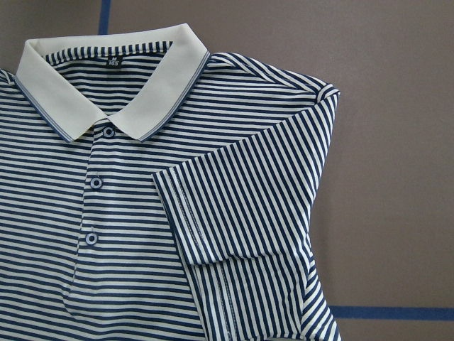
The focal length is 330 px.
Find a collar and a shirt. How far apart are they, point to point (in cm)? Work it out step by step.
Collar: pixel (69, 113), depth: about 31.3 cm
Shirt: pixel (163, 159), depth: about 30.4 cm
Gap in the image plane: about 10.1 cm
Depth gap = 31.3 - 30.4 = 0.9 cm
Straight-line distance = sqrt(gap in the image plane^2 + depth gap^2) = sqrt(10.1^2 + 0.9^2) = 10.1 cm
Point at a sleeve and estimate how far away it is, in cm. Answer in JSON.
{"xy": [238, 200], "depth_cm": 29.0}
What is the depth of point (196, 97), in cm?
31.4
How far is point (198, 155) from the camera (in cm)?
30.4
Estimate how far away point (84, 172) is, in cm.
30.5
